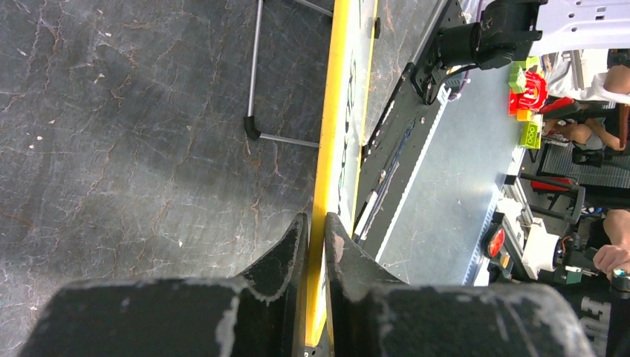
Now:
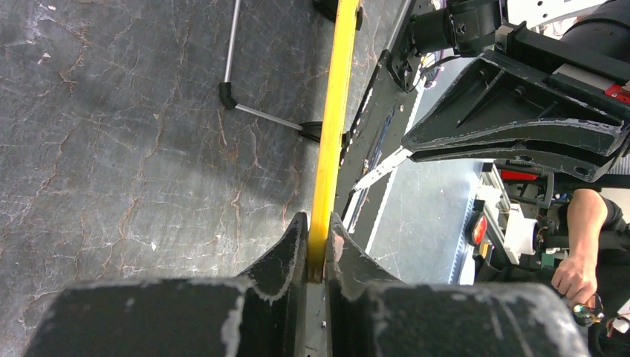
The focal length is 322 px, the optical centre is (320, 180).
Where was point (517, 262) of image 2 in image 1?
[535, 277]
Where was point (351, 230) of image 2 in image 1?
[363, 237]
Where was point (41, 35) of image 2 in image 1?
[98, 58]
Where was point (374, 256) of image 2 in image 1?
[385, 263]
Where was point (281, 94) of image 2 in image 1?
[304, 107]
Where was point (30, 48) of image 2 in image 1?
[88, 70]
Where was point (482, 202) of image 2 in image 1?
[501, 215]
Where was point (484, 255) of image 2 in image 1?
[504, 266]
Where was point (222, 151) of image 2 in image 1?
[246, 159]
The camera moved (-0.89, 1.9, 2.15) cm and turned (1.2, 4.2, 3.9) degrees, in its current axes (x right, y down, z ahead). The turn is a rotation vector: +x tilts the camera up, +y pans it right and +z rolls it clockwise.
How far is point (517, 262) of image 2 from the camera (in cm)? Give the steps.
Match in image 1: (535, 277)
Lens distortion: small
Corrected for the turn = (535, 277) rotated by (-1.2, -4.2, -3.9) degrees = (510, 266)
Shift in x = 510 - 517 = -7 px, too small to triangulate
Depth ≈ 101.3 cm
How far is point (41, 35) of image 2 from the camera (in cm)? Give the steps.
Match in image 1: (98, 58)
Lens distortion: small
Corrected for the turn = (98, 58) rotated by (-1.2, -4.2, -3.9) degrees = (55, 76)
Shift in y = 76 - 35 = 41 px
Pixels from centre = 76 - 180 = -104 px
Depth = (focal length * move down - pixels from centre * move ahead) / shift = (322 * 1.9 - (-104) * 2.15) / 41 = (611.8 - (-223.6)) / 41 = 835.4 / 41 = 20.4 cm
